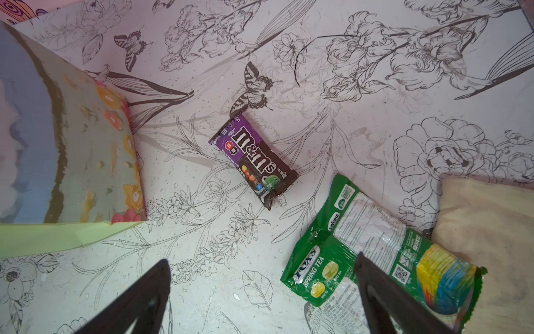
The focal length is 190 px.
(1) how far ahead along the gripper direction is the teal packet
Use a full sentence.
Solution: In the pointing direction, the distance still to close between the jaws and the teal packet is 3.5 inches.
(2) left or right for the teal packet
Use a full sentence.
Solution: In the photo, the teal packet is found to the right of the gripper.
